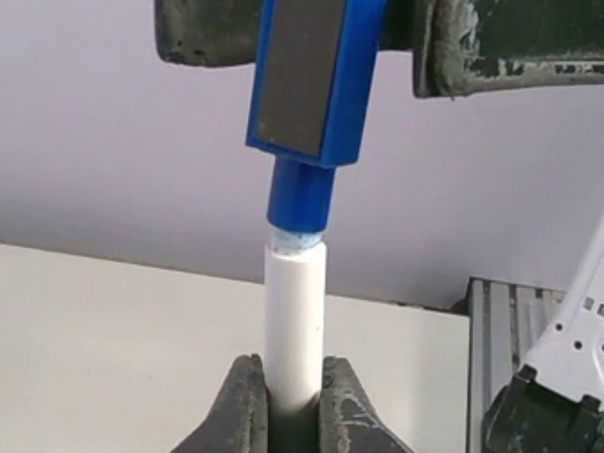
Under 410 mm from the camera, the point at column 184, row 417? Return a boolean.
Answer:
False
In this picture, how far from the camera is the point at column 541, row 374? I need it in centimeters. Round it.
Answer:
The depth is 54 cm.
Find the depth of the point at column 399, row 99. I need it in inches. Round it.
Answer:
It's roughly 32 in from the lens.
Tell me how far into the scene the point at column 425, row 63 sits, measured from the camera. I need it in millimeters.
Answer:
102 mm from the camera.
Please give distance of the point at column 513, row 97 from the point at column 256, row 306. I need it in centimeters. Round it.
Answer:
Around 35 cm.
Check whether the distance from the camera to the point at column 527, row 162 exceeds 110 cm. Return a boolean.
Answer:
False
